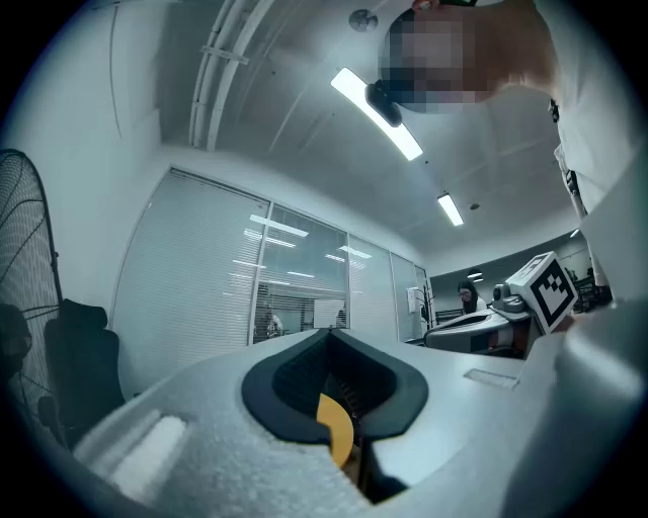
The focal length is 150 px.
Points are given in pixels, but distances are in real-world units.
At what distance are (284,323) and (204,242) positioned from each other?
0.97 meters

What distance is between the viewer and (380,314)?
2.12 m

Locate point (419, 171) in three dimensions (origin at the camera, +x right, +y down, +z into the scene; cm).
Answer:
(174.1, -157.7, 238.0)

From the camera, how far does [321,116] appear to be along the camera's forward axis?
1.64 m

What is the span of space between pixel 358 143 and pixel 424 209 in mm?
2277

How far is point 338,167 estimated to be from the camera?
7.870 feet

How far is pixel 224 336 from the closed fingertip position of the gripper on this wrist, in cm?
127.9

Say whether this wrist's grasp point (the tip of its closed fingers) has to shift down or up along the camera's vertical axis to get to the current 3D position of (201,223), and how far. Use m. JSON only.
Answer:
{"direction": "up", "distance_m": 0.328}

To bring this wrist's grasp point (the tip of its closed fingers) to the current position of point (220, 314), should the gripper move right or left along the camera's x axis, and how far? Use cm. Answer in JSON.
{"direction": "left", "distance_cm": 81.6}

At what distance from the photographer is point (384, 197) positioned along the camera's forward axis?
9.702ft

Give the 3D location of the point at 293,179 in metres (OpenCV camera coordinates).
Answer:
(-0.424, -0.976, 1.810)

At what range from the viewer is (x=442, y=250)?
3.67 meters

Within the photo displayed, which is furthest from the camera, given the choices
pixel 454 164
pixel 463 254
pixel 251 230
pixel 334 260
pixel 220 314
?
pixel 463 254

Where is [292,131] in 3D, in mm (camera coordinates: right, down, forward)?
(-496, -1813, 1824)

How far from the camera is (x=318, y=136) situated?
75.29 inches

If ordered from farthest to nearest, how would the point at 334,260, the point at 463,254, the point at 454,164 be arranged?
the point at 463,254, the point at 454,164, the point at 334,260

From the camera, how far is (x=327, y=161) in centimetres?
229.2

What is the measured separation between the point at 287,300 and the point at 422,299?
3.05 meters

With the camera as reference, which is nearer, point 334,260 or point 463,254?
point 334,260

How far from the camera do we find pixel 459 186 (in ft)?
8.32

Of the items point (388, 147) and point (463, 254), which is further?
point (463, 254)

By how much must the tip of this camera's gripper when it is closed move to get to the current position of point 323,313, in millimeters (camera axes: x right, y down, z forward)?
(-38, 560, 1455)

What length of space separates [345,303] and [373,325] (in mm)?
599

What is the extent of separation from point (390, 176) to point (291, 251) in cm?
231.9

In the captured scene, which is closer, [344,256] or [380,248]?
[344,256]

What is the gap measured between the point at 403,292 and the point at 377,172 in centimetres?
229.9

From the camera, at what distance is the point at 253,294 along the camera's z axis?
1180 millimetres
